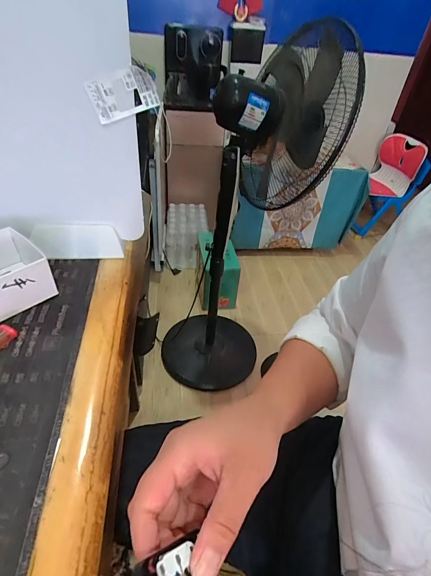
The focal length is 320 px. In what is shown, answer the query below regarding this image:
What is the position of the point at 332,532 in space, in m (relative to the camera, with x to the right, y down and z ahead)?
(0.112, 0.234, 0.307)

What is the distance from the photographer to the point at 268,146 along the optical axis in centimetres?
79.5

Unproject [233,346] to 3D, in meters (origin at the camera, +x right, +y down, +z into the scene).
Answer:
(0.073, 0.238, 1.298)

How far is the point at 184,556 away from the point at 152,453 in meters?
0.318

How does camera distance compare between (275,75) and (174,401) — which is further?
(174,401)

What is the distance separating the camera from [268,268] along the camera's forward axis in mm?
1741

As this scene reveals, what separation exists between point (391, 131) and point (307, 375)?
2496 mm

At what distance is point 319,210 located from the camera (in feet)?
5.722

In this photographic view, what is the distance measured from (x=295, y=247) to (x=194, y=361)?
0.973 metres

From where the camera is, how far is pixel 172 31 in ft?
4.656

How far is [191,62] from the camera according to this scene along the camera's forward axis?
149.7cm

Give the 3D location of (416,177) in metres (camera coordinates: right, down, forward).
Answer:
(1.294, -0.710, 2.056)

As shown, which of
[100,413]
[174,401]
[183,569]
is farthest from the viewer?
[174,401]

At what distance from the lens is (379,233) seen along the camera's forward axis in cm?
216.9

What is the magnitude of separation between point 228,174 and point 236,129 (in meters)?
0.119

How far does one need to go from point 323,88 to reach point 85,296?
0.749 metres

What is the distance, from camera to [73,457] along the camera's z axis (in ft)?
0.859

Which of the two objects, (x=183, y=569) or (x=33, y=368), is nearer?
(x=183, y=569)

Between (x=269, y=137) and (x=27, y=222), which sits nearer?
(x=27, y=222)

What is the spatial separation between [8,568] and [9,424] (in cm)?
10.4

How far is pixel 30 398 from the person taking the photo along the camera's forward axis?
0.962 feet

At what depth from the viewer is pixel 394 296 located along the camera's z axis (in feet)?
0.703

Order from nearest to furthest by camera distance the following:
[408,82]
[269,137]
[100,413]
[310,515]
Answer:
[100,413] → [310,515] → [269,137] → [408,82]
